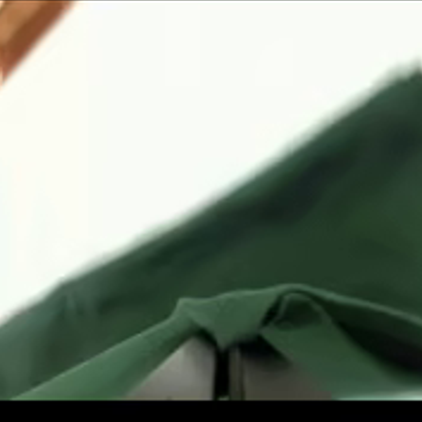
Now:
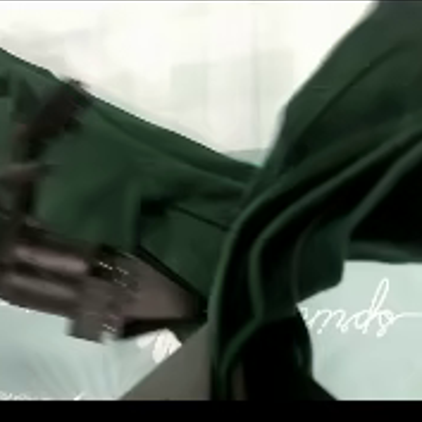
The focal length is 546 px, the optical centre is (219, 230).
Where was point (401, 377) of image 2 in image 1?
out of view
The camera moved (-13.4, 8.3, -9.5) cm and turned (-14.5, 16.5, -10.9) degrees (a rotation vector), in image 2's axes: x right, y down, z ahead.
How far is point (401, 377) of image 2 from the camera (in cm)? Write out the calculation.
Same point in image 1: out of view, so can't triangulate
Depth by eye ≈ 42.0 cm
